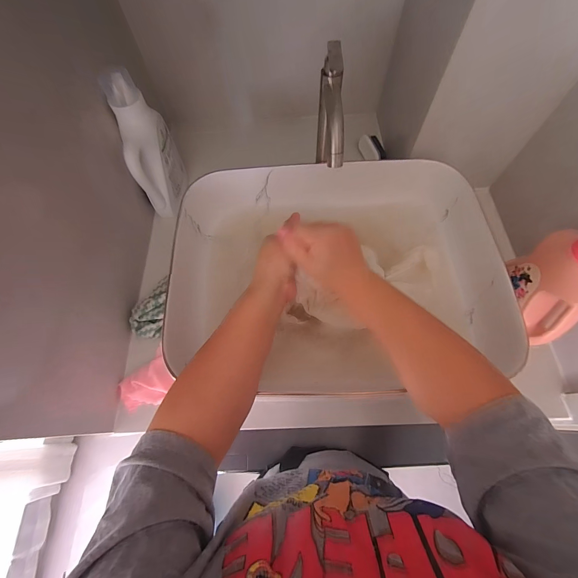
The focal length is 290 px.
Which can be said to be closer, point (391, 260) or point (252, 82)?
point (391, 260)

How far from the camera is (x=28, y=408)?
493 millimetres

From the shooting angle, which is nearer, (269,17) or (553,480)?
(553,480)

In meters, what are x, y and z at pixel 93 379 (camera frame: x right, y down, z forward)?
(-0.410, 0.190, 0.616)

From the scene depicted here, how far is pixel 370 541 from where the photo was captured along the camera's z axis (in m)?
0.253

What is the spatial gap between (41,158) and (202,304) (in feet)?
1.078

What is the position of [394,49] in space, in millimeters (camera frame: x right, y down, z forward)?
(224, -509, 623)

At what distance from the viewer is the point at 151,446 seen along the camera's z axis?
0.281 meters

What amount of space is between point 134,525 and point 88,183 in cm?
54.5

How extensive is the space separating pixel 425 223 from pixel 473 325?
0.204 m

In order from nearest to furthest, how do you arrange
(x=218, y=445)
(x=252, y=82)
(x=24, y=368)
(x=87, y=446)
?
(x=218, y=445), (x=24, y=368), (x=252, y=82), (x=87, y=446)

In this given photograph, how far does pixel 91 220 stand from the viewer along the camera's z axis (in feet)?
1.863

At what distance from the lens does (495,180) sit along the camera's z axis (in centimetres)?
63.2

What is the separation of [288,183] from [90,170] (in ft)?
1.174

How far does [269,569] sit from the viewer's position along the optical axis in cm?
22.0

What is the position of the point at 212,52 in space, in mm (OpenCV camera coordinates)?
(-177, -547, 678)

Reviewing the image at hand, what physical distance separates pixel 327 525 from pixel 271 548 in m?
0.056

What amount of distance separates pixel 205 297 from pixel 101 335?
28.1cm

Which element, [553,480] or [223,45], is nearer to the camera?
[553,480]

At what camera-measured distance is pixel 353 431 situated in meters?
0.719

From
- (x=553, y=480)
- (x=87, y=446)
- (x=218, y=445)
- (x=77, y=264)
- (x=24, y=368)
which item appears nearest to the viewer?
(x=553, y=480)

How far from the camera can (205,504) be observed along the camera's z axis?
0.889 ft

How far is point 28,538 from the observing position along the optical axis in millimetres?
1156
